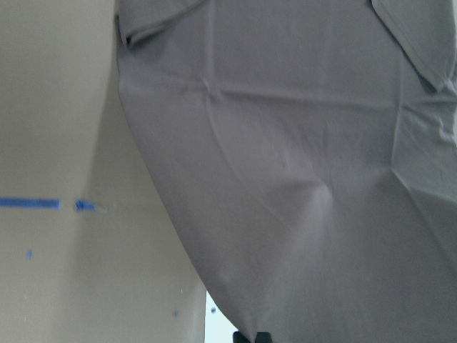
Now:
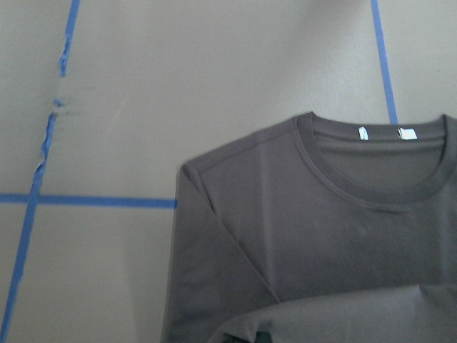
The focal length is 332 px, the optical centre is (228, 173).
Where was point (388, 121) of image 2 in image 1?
out of view
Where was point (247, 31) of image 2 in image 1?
out of view
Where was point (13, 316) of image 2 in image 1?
out of view
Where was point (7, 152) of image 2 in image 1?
out of view
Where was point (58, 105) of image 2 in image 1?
out of view
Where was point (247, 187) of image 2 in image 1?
out of view
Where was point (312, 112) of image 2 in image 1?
out of view
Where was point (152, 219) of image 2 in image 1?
out of view
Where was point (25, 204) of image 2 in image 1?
out of view
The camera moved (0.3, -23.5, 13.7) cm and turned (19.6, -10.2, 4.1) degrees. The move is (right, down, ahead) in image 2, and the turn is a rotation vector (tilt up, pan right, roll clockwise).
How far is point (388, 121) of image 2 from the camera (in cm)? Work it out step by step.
In image 1: out of view, so can't triangulate
Estimated depth ≈ 40.1 cm
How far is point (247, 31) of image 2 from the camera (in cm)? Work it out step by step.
In image 1: out of view, so can't triangulate
Estimated depth ≈ 42.8 cm
